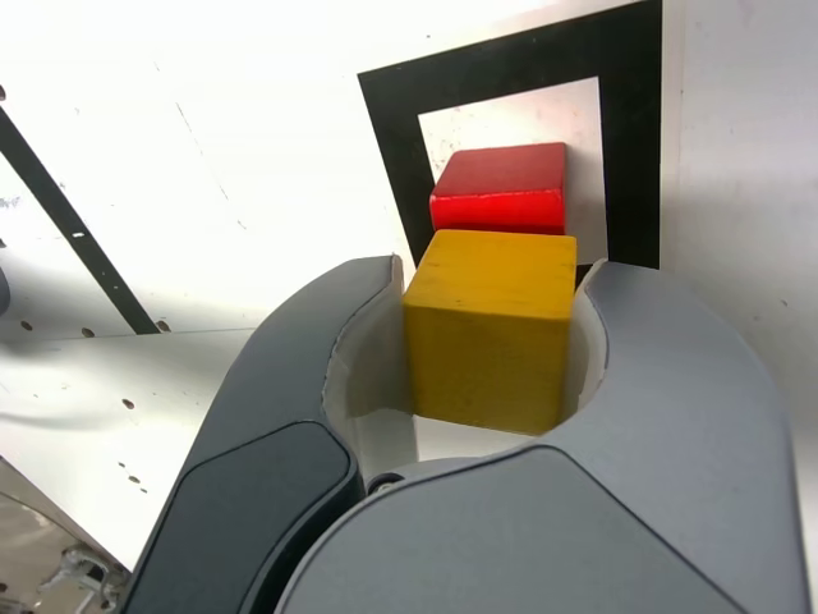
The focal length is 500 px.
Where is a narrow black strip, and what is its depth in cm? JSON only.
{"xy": [64, 218], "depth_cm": 25.8}
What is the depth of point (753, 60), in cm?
14.6
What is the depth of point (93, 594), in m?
2.946
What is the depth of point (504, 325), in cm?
11.2
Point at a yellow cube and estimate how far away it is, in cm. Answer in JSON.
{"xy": [490, 328], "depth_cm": 11.4}
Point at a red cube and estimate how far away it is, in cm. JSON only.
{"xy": [500, 193], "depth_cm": 14.9}
